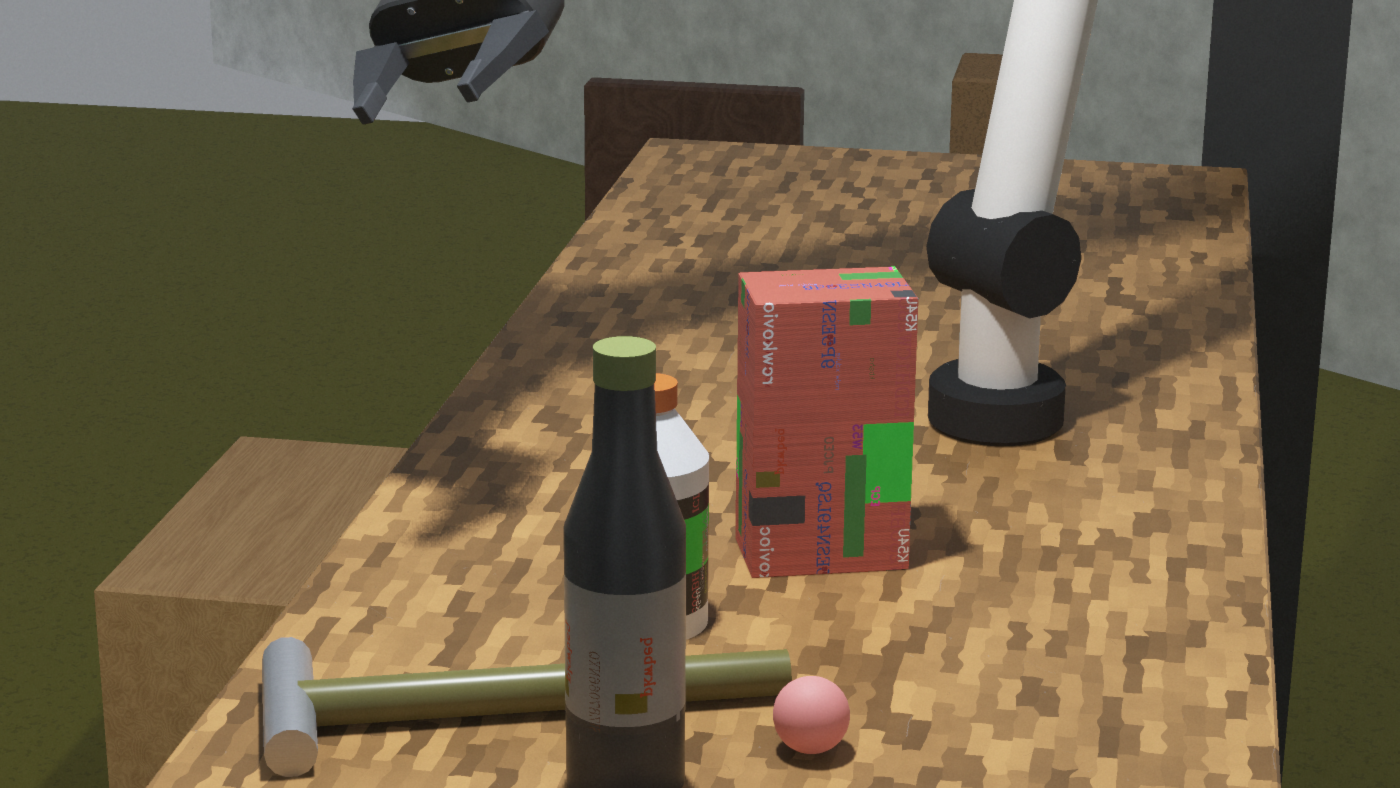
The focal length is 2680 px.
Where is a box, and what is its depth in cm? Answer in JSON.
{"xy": [825, 420], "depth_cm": 156.3}
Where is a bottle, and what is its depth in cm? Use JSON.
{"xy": [625, 590], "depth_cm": 128.8}
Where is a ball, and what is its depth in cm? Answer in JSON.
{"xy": [811, 714], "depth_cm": 136.0}
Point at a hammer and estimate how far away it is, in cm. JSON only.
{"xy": [456, 694], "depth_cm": 140.3}
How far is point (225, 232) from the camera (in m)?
5.34
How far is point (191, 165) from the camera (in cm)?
581.9
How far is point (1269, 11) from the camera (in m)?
2.59
